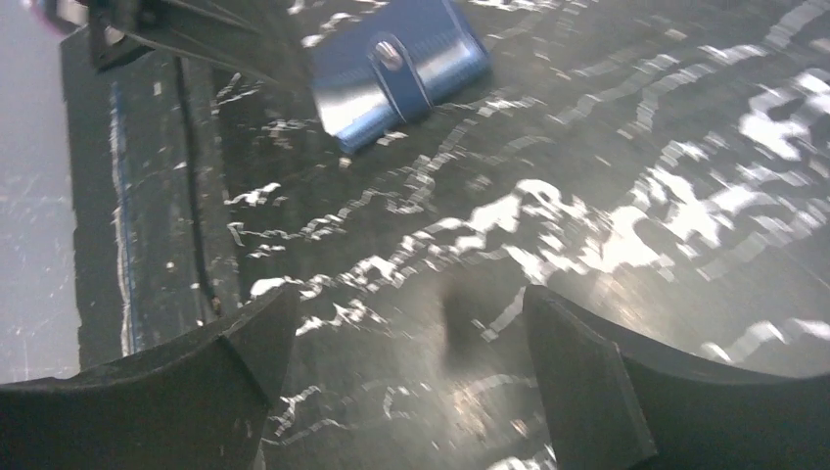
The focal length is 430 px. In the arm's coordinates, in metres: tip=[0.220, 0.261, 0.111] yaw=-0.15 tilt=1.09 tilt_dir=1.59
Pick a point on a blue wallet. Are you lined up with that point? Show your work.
Blue wallet: pixel (395, 63)
Going straight down, the gripper lands at: (452, 301)
Error right in the picture ≈ -0.021 m
Error up in the picture ≈ 0.129 m
Picture right, in the arm's axes = (cos(yaw), sin(yaw)) = (cos(-0.15), sin(-0.15)) = (0.989, -0.149)
Picture up, in the arm's axes = (-sin(yaw), cos(yaw)) = (0.149, 0.989)
Move = error right × picture right + error up × picture up = -0.021 × (0.989, -0.149) + 0.129 × (0.149, 0.989) = (-0.002, 0.131) m
Target = tip + move = (0.220, 0.261) + (-0.002, 0.131) = (0.218, 0.392) m
Distance to move = √((-0.002)² + 0.131²) = 0.131 m
Lined up (within 0.02 m)? 0.131 ≥ 0.02, so no
